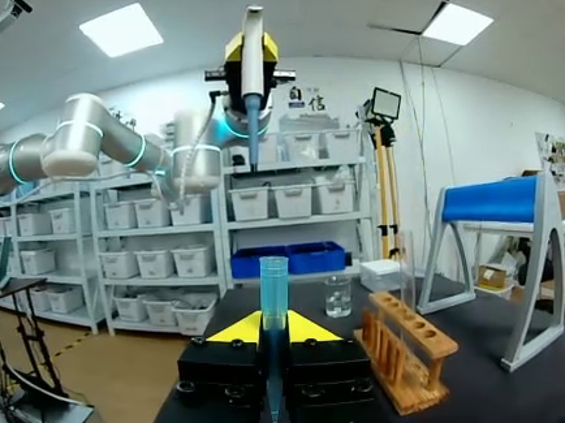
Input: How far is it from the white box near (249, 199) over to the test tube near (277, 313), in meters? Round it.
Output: Estimated: 1.90 m.
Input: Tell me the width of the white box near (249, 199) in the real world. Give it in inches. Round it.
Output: About 10 in.
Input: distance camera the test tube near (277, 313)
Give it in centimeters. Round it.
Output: The depth is 11 cm.
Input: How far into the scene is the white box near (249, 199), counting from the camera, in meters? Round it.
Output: It's 1.99 m away.
